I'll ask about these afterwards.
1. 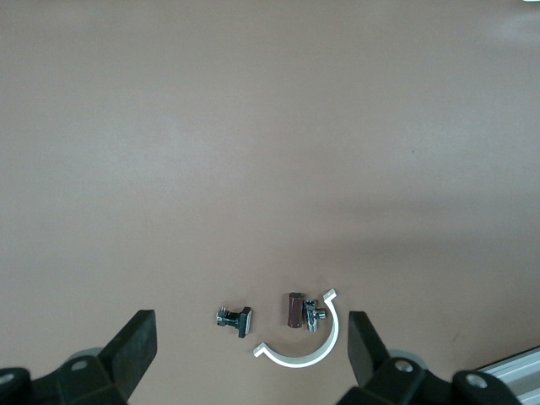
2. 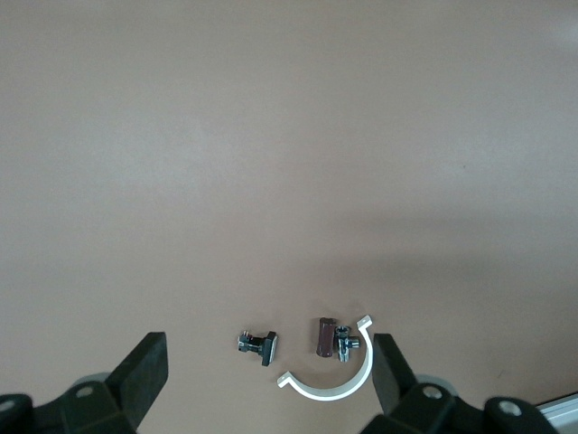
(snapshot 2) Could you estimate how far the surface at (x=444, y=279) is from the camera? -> Around 61.3 cm.
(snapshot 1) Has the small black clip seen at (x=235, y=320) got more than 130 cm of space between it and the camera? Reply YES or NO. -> NO.
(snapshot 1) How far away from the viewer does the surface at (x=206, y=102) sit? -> Around 60.7 cm.
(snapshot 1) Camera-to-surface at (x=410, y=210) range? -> Around 62.9 cm.
